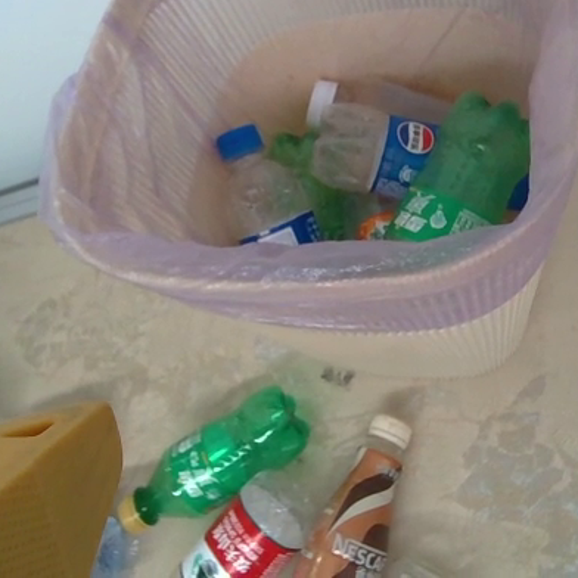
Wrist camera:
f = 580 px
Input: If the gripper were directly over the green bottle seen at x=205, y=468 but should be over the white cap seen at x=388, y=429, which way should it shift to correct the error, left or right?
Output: right
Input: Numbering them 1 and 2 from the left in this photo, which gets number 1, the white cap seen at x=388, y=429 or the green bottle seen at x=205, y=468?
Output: the green bottle
